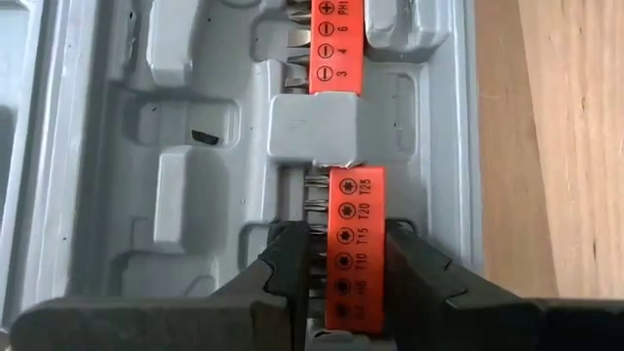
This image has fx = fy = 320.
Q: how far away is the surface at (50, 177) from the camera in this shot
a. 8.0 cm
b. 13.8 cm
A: a.
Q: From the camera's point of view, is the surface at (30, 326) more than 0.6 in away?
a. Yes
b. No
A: a.
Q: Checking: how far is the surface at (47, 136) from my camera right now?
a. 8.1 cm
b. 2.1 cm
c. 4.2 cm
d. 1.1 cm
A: a.
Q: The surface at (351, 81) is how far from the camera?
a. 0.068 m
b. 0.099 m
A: b.
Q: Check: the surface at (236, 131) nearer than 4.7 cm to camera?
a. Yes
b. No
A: b.
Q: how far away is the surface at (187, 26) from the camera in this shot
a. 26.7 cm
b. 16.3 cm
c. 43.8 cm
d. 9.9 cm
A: d.
